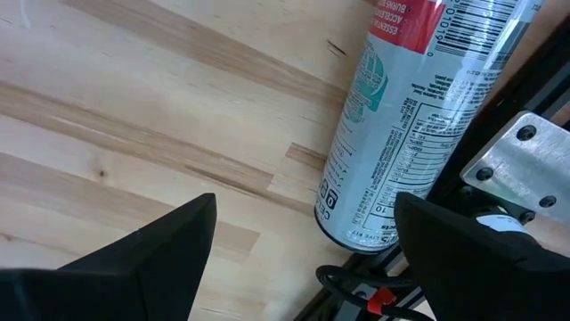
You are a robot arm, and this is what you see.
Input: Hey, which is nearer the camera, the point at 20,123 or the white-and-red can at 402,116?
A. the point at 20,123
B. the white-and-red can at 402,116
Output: B
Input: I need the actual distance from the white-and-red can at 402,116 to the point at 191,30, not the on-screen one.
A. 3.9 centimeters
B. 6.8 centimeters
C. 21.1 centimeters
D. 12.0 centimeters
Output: D
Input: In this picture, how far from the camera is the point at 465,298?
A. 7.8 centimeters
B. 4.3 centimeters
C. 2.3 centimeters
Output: A
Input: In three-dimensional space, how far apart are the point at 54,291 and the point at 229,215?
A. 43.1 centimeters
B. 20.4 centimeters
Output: B
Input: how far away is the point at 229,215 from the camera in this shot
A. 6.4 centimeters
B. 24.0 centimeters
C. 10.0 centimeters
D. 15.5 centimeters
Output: B
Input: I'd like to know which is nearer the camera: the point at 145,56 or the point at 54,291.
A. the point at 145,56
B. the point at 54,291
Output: B
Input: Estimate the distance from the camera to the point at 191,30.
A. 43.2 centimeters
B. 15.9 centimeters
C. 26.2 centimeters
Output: B
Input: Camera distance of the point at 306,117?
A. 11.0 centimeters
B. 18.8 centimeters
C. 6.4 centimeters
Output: B
